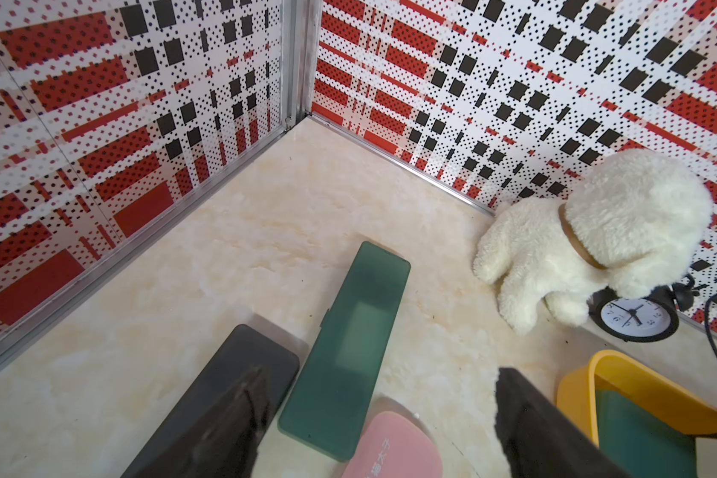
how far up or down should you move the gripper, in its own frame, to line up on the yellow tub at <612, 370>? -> Down by 19.8 cm.
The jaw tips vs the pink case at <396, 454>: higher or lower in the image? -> Higher.
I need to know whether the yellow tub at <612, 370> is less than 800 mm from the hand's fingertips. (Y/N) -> Y.
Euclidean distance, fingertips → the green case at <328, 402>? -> Approximately 19.1 cm.
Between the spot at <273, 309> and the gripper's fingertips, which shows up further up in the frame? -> The spot at <273, 309>.
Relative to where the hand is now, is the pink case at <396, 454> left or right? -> Right.
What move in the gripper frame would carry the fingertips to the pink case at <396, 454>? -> Right by 1.4 cm; down by 19.6 cm; forward by 7.6 cm.
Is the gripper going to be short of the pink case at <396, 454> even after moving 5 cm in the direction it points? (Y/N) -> Y.
